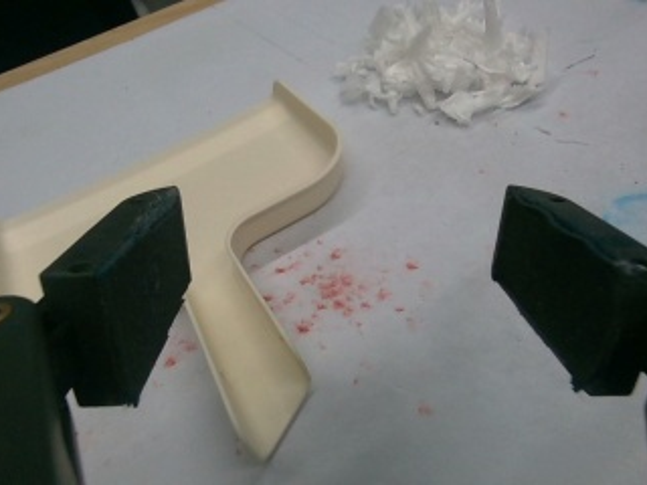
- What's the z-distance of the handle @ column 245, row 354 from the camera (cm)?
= 16.7
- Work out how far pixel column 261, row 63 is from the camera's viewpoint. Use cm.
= 31.1
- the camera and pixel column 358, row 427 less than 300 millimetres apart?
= yes
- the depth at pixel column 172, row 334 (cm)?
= 17.8
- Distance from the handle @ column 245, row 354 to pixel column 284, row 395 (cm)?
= 2.3
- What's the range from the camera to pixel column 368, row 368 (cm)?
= 15.6
